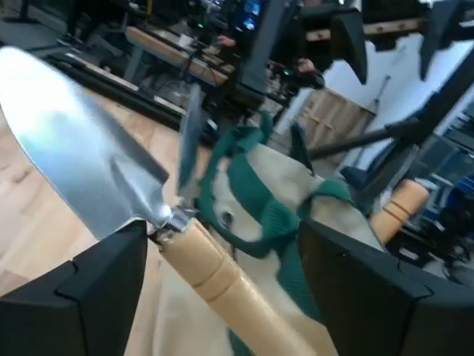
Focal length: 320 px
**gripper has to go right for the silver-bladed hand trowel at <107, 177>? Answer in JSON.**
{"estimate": false}

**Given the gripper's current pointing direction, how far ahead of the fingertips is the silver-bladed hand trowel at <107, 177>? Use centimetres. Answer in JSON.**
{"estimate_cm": 0.7}

